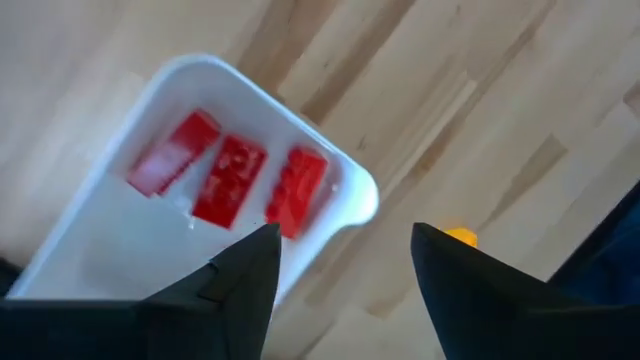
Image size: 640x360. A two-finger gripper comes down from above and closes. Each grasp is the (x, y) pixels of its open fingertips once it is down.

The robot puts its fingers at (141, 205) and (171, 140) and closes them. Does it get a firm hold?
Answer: No

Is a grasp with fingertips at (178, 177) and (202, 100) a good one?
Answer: No

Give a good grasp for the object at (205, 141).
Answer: [[153, 126], [206, 171]]

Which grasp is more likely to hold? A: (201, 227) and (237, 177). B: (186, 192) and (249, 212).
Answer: B

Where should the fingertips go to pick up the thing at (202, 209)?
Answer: [[224, 233], [264, 132]]

